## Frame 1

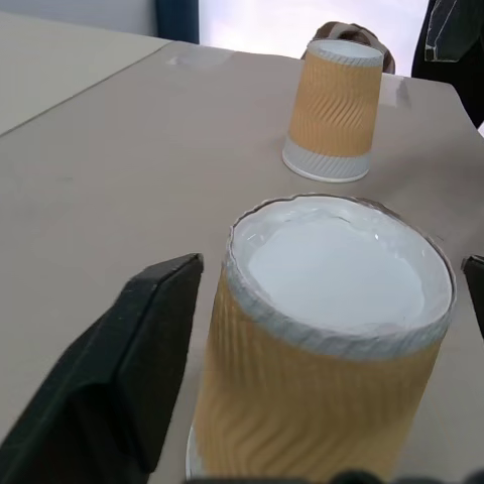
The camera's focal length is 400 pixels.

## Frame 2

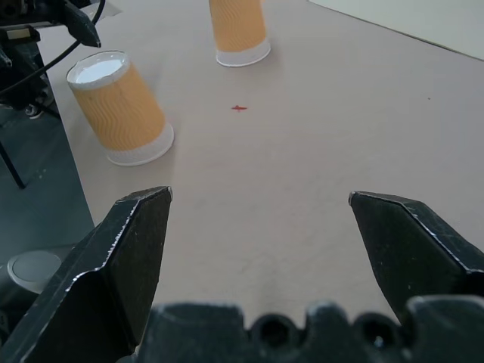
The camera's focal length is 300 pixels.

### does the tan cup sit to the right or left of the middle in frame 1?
right

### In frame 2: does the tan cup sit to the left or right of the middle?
left

